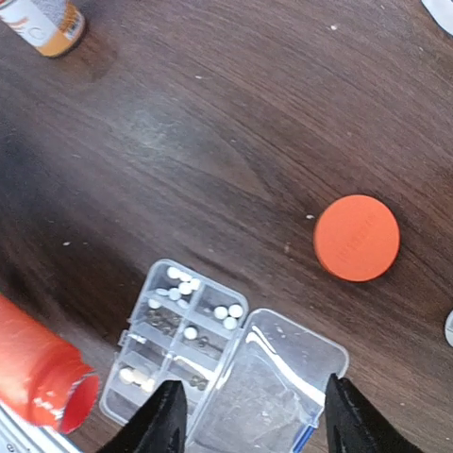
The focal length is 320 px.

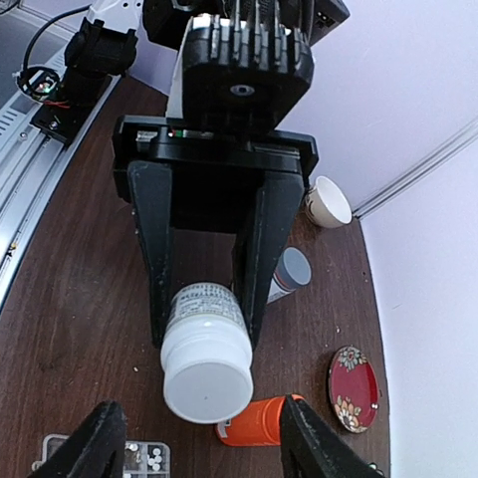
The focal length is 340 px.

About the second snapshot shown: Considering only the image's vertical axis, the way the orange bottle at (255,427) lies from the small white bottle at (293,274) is down.
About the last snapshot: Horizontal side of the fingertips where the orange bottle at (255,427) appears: right
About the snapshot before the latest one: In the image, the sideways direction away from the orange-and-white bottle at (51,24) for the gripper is right.
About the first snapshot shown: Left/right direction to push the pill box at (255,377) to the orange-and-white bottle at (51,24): left.
